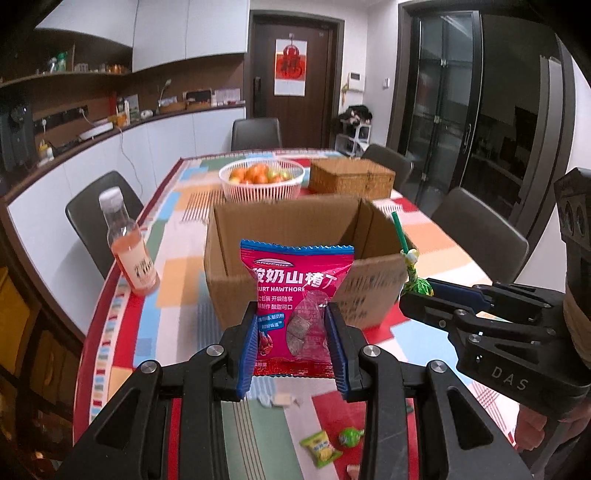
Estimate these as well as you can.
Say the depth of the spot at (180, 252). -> 45.2 cm
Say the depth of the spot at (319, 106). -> 217.3 cm
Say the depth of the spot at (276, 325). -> 10.2 cm
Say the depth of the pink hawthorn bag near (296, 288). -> 10.6 cm
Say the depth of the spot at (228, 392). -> 6.3 cm
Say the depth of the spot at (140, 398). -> 4.7 cm
